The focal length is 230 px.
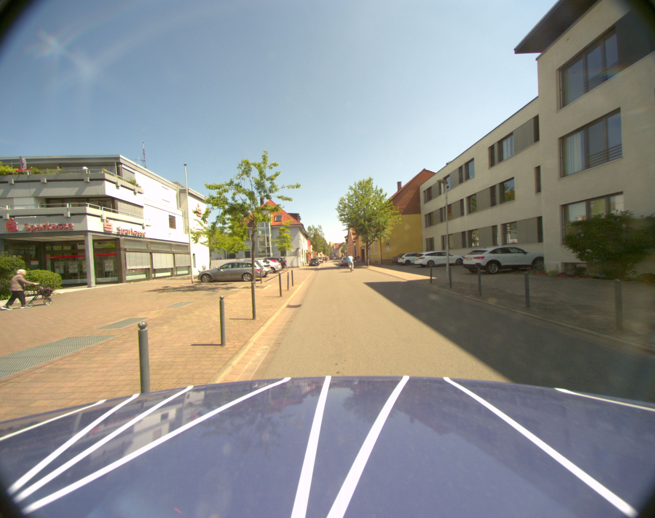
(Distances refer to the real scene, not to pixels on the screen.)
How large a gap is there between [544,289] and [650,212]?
4.36m

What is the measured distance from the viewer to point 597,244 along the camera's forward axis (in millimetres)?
8171

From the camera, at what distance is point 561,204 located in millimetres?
11124

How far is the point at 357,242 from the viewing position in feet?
172

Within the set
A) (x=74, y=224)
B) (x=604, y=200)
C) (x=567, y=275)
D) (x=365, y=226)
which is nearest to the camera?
(x=604, y=200)

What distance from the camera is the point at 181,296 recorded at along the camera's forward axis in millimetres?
10952

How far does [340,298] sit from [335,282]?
5.46 metres

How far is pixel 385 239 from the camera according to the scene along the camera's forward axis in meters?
28.6

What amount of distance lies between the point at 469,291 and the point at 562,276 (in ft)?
18.4

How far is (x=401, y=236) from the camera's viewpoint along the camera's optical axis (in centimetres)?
3290

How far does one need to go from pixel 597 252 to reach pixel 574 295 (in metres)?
2.50

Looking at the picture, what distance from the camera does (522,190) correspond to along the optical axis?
1615 centimetres

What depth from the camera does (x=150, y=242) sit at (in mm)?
19309

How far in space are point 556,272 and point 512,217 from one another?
307 inches

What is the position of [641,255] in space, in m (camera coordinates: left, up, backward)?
(-11.36, 0.22, -8.36)

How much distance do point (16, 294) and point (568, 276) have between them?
74.8 feet

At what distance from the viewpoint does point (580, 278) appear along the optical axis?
9523 millimetres

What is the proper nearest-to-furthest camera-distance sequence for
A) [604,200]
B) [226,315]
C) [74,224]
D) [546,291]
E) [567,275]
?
[226,315] → [546,291] → [604,200] → [567,275] → [74,224]

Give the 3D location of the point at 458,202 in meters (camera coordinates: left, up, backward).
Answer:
(-13.45, 6.10, -23.78)

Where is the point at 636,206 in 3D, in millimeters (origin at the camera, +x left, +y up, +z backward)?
(-11341, 2033, -8464)

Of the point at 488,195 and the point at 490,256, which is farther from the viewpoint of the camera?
the point at 488,195

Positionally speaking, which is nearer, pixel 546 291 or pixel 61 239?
pixel 546 291

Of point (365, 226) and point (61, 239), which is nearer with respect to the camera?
point (61, 239)
